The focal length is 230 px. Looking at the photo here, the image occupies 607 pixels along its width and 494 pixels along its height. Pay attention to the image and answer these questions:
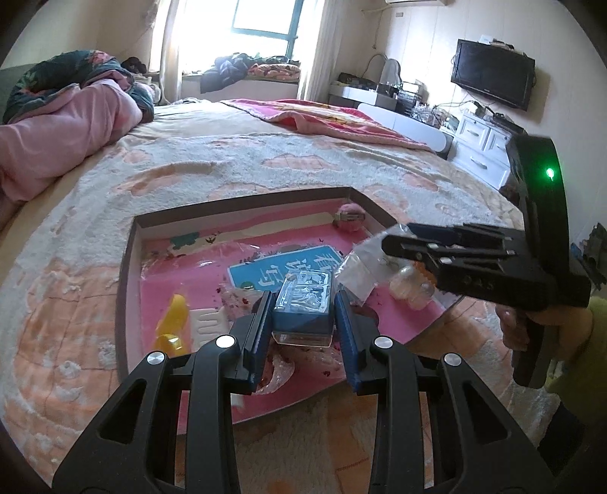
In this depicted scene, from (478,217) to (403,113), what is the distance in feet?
6.853

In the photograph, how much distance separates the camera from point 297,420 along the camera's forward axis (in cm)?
12.4

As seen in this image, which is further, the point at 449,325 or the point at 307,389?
the point at 449,325

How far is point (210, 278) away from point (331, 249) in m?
0.138

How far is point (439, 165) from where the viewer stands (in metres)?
0.779

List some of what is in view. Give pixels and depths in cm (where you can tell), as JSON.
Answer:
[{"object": "yellow clip", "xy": [173, 322], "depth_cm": 13.4}, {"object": "bed", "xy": [190, 167], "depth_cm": 39.6}, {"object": "pink pompom clip", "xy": [350, 218], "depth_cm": 29.2}, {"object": "small blue box", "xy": [303, 303], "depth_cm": 11.4}, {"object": "white comb", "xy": [209, 322], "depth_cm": 13.6}, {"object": "clear bag", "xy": [360, 272]}]

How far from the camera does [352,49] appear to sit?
2.217m

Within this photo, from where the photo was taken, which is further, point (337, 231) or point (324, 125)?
point (324, 125)

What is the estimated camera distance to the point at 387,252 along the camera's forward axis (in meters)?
0.181

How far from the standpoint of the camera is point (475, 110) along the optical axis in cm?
133.2

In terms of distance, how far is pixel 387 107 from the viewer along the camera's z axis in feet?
6.632

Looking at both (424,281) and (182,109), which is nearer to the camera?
(424,281)

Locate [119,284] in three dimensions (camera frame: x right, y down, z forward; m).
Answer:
(-0.146, 0.033, 0.142)

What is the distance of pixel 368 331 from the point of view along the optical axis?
0.284 feet

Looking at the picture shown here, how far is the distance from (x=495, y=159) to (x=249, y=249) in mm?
1740

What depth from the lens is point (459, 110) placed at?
1488 mm

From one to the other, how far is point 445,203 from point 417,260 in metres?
0.411

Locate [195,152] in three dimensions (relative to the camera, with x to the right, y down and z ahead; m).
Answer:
(-0.248, -0.209, 0.474)
